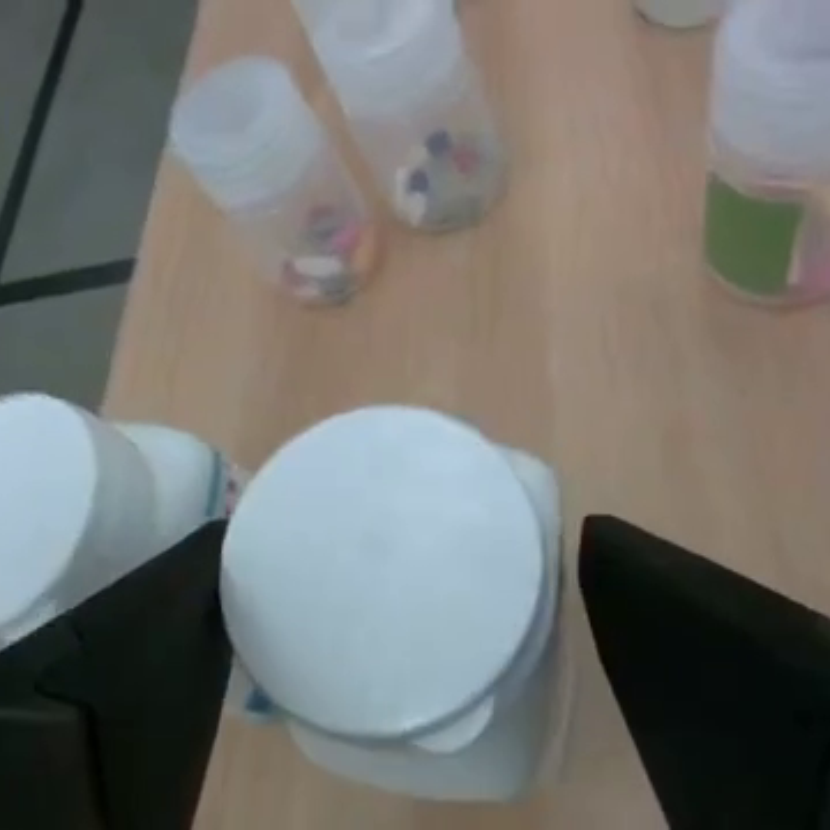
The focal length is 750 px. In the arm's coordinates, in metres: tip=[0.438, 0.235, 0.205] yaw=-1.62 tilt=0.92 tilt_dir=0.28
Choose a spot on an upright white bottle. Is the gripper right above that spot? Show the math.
Upright white bottle: pixel (388, 577)
Spot straight below the gripper: (407, 553)
Offset right in the image ≈ 0.004 m
Offset up in the image ≈ -0.010 m
Image right, in the arm's axes = (cos(yaw), sin(yaw)) = (cos(-1.62), sin(-1.62)) = (-0.049, -0.999)
Image up, in the arm's axes = (-sin(yaw), cos(yaw)) = (0.999, -0.049)
Move = offset right × image right + offset up × image up = 0.004 × (-0.049, -0.999) + (-0.010) × (0.999, -0.049) = (-0.010, -0.004) m
New position = tip + move = (0.438, 0.235) + (-0.010, -0.004) = (0.428, 0.231) m
Length of the move = √((-0.010)² + (-0.004)²) = 0.011 m
Lined up (within 0.02 m)? 0.011 < 0.02, so yes
